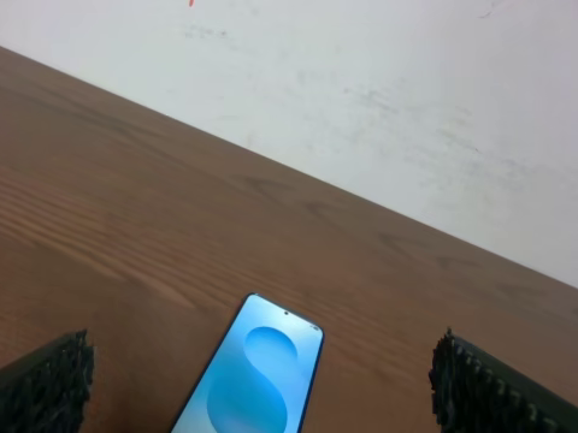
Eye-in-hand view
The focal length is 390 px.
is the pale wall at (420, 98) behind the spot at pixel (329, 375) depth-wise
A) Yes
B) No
A

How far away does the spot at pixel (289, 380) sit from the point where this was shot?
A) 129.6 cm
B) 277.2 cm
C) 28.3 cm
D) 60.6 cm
C

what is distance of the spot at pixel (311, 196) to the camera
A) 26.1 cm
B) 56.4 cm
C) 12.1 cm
B

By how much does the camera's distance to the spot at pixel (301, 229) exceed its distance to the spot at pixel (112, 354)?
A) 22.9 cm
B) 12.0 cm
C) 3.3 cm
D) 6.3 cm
A

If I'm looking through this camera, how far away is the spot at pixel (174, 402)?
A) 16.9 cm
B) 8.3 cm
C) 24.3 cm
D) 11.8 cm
C

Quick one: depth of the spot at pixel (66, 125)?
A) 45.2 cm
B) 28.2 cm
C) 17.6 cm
A

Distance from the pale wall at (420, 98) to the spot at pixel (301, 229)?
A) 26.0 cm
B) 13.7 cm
A

